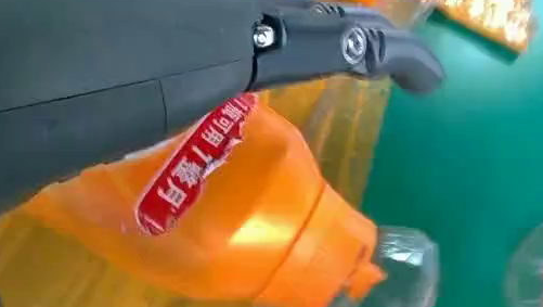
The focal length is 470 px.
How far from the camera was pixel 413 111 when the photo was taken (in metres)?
0.256

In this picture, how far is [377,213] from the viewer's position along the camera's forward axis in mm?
225

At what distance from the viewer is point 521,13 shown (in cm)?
31.0

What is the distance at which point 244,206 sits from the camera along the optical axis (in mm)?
150

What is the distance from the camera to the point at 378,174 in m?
0.233

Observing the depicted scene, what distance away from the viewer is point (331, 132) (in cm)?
23.3

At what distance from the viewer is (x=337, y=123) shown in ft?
0.776

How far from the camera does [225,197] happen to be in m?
0.151
